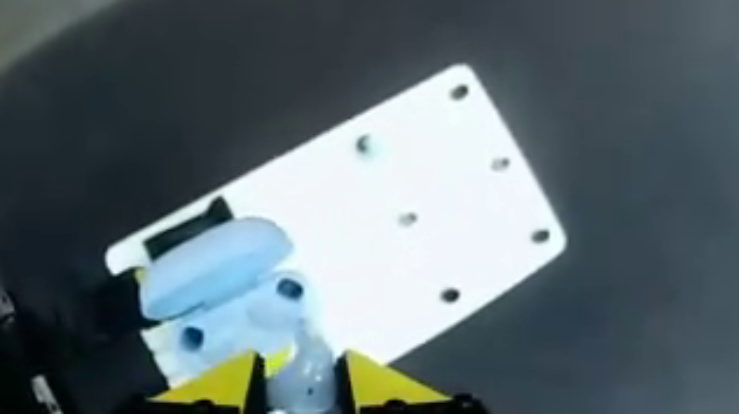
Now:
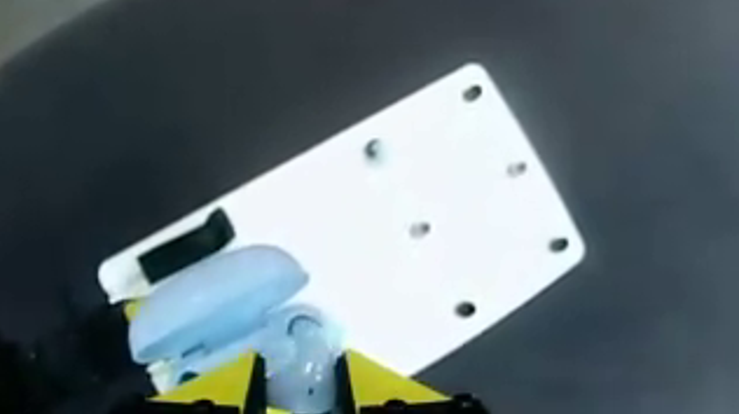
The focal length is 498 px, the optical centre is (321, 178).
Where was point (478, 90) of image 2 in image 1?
[464, 89]
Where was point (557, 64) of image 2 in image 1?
[543, 64]
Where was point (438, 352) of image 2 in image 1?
[423, 336]
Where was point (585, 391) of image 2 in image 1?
[569, 380]
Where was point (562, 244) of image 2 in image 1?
[544, 236]
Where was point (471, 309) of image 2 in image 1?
[455, 295]
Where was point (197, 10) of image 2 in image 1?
[200, 11]
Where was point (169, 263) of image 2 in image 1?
[172, 241]
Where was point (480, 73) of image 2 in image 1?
[467, 73]
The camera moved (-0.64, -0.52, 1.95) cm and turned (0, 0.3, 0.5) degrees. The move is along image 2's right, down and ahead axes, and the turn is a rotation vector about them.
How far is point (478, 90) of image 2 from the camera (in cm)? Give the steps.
Match in image 1: (464, 89)
Lens distortion: too large to triangulate
Depth: about 32.6 cm
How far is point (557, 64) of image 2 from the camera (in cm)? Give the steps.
Match in image 1: (543, 64)
Lens distortion: too large to triangulate
Depth: about 34.3 cm
